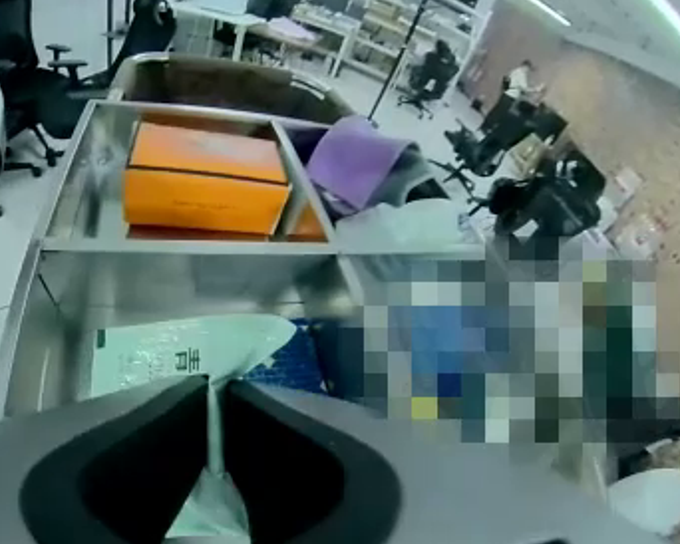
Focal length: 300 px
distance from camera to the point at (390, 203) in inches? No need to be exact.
Approx. 14 inches
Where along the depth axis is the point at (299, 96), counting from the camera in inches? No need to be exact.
Approx. 24 inches
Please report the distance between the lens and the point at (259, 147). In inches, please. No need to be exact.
Approx. 12 inches
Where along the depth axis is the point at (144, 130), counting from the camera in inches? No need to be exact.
Approx. 10 inches
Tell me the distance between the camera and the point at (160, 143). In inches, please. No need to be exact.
Approx. 10 inches
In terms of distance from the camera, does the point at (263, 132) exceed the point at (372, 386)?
Yes
